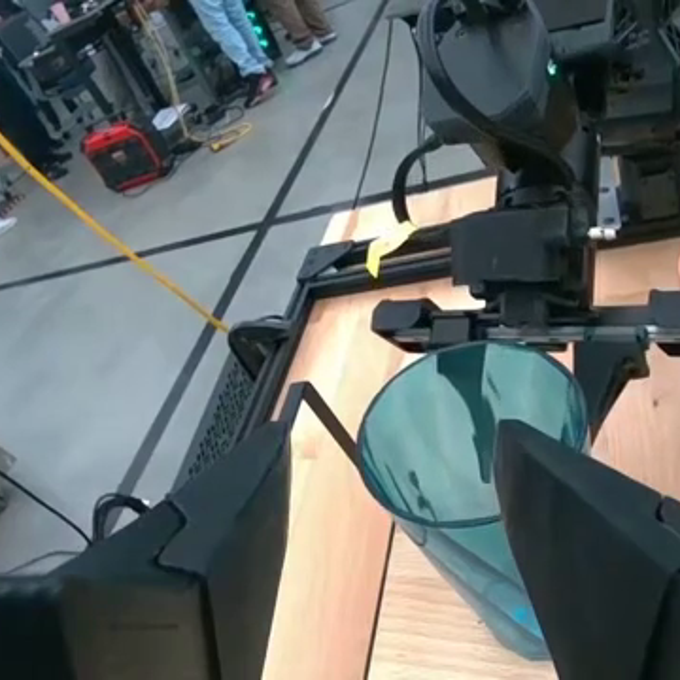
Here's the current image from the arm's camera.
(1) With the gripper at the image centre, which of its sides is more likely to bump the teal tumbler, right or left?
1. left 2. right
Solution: 2. right
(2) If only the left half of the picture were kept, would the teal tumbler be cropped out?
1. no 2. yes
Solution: 2. yes
